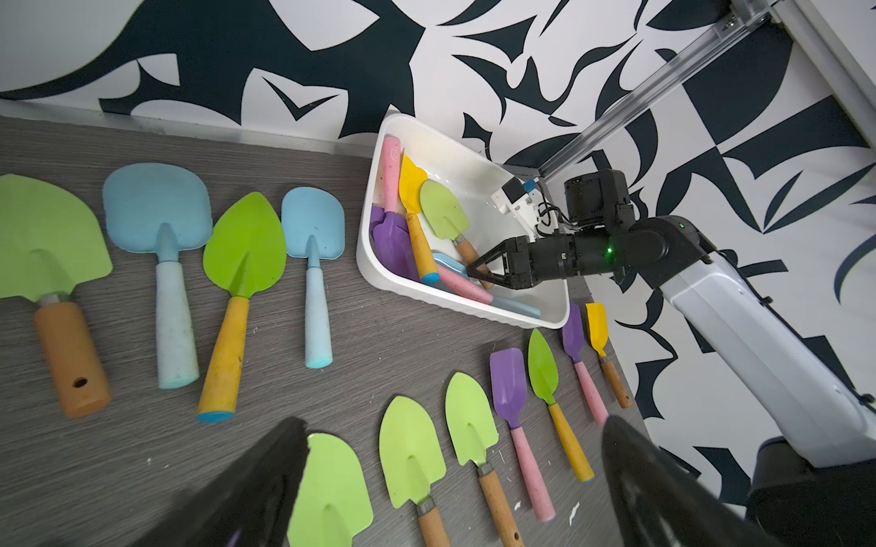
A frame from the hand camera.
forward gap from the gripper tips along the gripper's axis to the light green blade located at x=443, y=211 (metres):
0.412
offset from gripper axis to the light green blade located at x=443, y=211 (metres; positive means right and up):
-0.005, -0.064
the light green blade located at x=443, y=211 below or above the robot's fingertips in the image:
above
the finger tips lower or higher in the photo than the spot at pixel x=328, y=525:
higher
